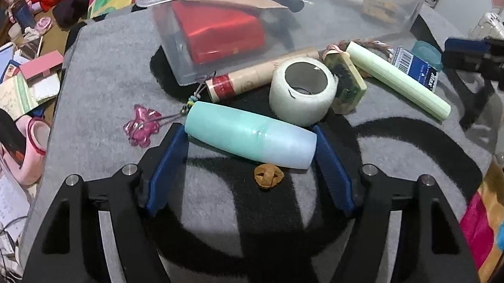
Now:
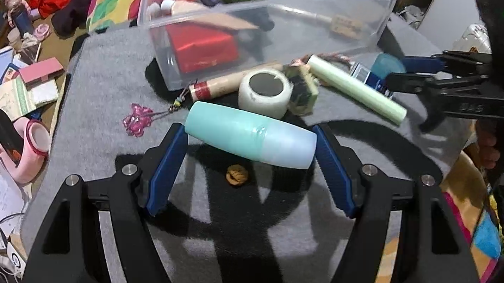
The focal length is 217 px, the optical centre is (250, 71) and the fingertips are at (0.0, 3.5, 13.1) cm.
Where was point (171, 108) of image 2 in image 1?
[184, 109]
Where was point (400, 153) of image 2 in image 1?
[445, 154]
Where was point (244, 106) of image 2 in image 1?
[279, 106]
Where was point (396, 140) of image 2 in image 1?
[441, 140]
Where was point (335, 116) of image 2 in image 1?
[380, 114]
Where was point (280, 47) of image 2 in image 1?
[311, 32]
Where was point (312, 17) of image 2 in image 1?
out of view
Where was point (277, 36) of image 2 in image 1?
[305, 19]
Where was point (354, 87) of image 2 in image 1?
[397, 79]
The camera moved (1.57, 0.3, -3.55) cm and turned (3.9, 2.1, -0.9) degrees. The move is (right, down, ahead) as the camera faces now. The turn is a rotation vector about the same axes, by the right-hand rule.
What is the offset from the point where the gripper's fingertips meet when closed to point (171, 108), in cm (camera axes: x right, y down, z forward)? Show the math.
In image 1: (184, 109)
Lens distortion: small
Corrected for the turn = (184, 109) rotated by (-3.9, -2.1, 0.9) degrees = (173, 124)
Disparity in y = 124 − 108 = 16 px
Pixels from centre = 124 − 71 = 53 px
Depth = (focal length × move down − pixels from centre × move ahead) / disparity = (217 × 0.3 − 53 × (-3.55)) / 16 = (65.1 − (-188.15)) / 16 = 253.25 / 16 = 15.8 cm
Right of the camera ≈ -6.1 cm
Down from the camera ≈ 2.9 cm
From the fingertips = (right, down, depth) − fingertips = (-6.1, 2.9, 15.8) − (0.0, 3.5, 13.1) = (-6.1, -0.6, 2.7) cm
Would closing now pinch that exact spot? no
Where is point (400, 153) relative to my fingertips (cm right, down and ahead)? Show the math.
In image 1: (445, 154)
Lens distortion: too large to triangulate
Estimated depth ≈ 14.0 cm
Right of the camera ≈ 12.6 cm
Down from the camera ≈ 6.9 cm
From the fingertips = (right, down, depth) − fingertips = (12.6, 6.9, 14.0) − (0.0, 3.5, 13.1) = (12.6, 3.4, 0.9) cm
Would closing now pinch that exact spot? no
